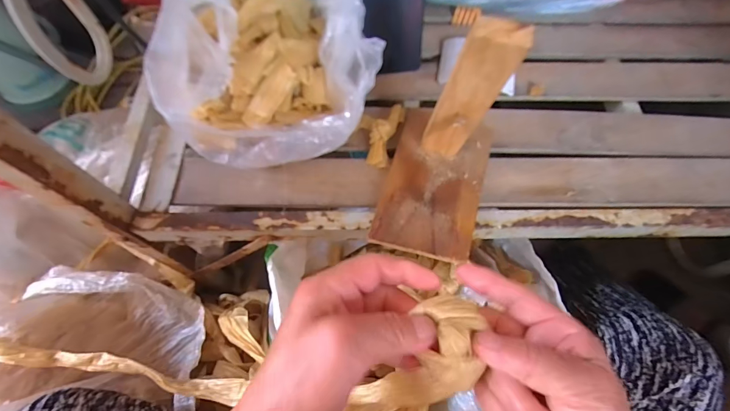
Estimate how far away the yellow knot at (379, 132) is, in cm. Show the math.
Opposite edges: (397, 103), (376, 167)
Real size ≈ 7.7 cm
Size in the image = sqrt((397 - 376)^2 + (167 - 103)^2) = 67 px
Focal length ≈ 350 px
Distance from the camera = focal length * real size / size in the image = 350 * 7.7 / 67 = 40.2 cm
